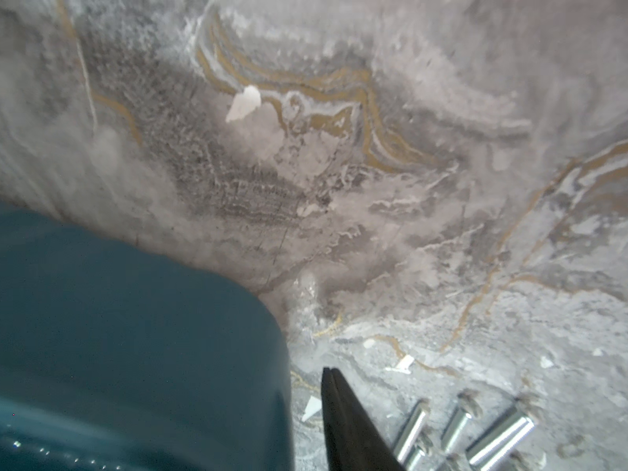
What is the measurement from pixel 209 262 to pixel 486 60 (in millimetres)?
108

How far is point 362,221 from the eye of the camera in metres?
0.097

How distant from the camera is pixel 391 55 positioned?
0.256ft

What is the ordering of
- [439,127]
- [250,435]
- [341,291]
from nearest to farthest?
1. [250,435]
2. [439,127]
3. [341,291]

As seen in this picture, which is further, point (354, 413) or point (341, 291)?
point (341, 291)

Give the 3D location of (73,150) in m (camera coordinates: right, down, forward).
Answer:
(-0.083, -0.027, 0.083)

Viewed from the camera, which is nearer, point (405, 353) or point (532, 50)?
point (532, 50)

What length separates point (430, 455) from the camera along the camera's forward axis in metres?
0.139

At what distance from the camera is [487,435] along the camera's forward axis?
5.50 inches

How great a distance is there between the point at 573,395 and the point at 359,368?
0.098 meters

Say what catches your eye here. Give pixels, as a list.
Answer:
- box wall (88, 326)

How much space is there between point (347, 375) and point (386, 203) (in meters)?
0.078

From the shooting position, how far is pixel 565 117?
0.285ft

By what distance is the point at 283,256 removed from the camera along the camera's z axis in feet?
0.331

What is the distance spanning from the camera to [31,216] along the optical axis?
88 mm

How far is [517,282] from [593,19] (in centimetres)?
7.7

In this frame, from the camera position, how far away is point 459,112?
0.278 ft

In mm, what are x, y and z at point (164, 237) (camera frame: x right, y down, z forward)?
(-57, 1, 96)
